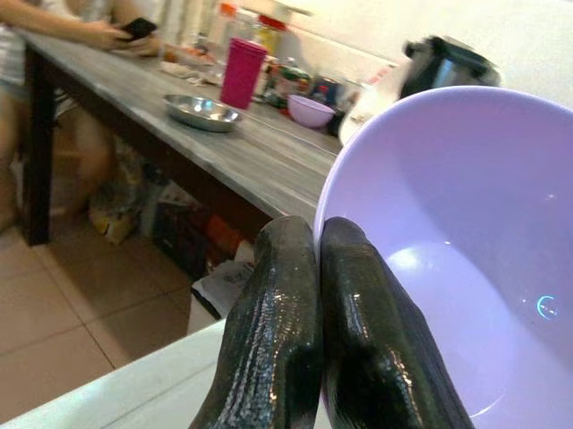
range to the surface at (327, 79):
1118 mm
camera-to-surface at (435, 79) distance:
769 mm
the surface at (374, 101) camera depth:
880 mm
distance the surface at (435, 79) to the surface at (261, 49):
418 mm
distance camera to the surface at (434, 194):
137 mm
